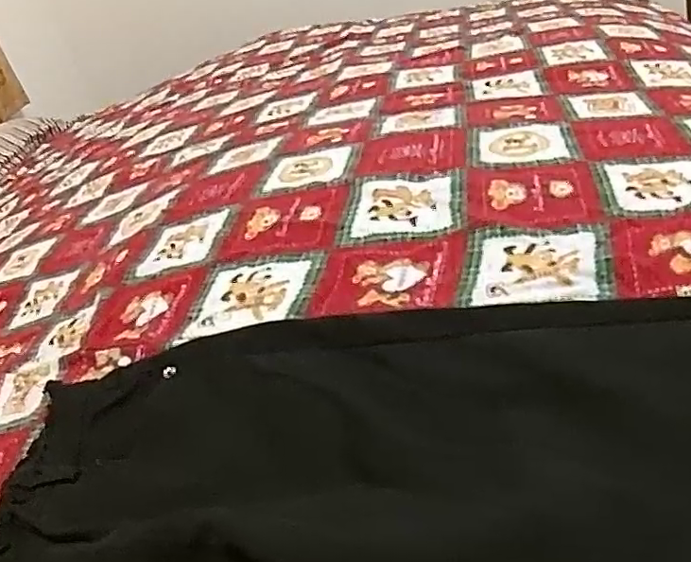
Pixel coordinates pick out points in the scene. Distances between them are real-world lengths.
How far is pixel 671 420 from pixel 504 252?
169 millimetres

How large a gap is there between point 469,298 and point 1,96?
2.039m

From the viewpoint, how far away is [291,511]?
0.208 meters

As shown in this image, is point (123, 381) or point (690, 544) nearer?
point (690, 544)

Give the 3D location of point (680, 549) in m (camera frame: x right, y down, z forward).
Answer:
(0.116, 0.087, 0.159)

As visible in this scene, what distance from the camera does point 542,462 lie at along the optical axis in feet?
0.701

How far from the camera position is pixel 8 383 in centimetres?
42.8

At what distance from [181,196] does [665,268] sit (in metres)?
0.467

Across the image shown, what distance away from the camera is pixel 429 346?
29.3 centimetres

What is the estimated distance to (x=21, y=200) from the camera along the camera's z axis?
0.952 metres

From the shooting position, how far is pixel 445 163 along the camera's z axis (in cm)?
47.5

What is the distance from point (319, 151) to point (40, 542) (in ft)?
1.423

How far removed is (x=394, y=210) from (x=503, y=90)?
0.293 metres

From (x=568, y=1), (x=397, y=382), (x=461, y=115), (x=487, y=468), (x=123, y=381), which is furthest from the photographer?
(x=568, y=1)

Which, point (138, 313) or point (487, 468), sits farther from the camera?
point (138, 313)

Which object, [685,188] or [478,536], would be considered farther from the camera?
[685,188]

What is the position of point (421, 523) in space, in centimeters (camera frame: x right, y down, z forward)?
(2.6, 8.4, 18.7)

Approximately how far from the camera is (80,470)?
0.888 ft

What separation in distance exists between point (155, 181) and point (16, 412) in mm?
385

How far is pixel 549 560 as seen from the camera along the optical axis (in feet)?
0.549

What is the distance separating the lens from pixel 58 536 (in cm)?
23.2

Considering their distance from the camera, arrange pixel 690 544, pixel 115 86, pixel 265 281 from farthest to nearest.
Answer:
pixel 115 86
pixel 265 281
pixel 690 544

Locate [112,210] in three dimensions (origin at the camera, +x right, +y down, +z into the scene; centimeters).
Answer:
(-28.8, -9.9, 68.1)
